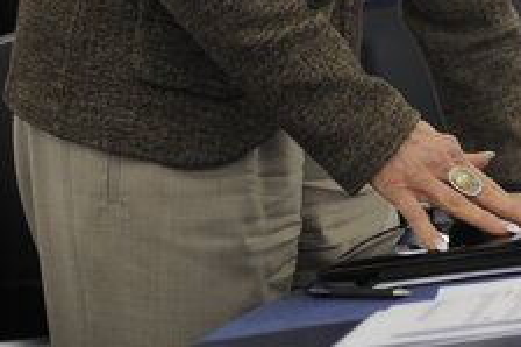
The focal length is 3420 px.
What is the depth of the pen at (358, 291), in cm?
270.9
